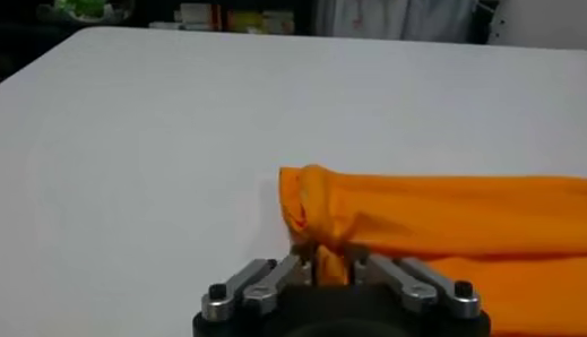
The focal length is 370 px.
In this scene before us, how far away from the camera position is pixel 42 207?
0.253 meters

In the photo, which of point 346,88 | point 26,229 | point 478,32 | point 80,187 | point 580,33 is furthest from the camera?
point 580,33

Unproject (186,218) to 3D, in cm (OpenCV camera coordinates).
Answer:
(-7.1, 3.3, 25.0)

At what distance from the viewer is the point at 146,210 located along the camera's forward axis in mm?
255

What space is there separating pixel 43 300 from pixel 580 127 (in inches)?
19.30

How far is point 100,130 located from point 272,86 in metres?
0.185

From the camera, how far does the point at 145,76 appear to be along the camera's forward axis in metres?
0.436

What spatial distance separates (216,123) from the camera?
35.5cm

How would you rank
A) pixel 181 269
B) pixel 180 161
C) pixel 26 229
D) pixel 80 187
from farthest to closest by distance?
pixel 180 161 → pixel 80 187 → pixel 26 229 → pixel 181 269

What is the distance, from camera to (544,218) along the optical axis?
261mm

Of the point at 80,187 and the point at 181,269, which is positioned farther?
the point at 80,187

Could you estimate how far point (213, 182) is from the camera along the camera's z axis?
28.2 cm

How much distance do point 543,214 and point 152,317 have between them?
10.63 inches

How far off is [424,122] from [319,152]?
0.129 metres

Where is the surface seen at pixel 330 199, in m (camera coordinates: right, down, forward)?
(0.027, 0.022, 0.270)

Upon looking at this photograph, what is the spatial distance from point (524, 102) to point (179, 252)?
424 mm

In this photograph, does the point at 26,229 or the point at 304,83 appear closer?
the point at 26,229

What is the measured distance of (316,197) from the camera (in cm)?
26.4

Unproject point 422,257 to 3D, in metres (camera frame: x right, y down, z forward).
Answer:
(0.086, 0.059, 0.244)

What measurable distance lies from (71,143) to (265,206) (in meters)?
0.181

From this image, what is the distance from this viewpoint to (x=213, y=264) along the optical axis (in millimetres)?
220

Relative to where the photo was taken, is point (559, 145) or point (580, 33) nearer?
point (559, 145)

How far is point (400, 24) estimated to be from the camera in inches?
60.02
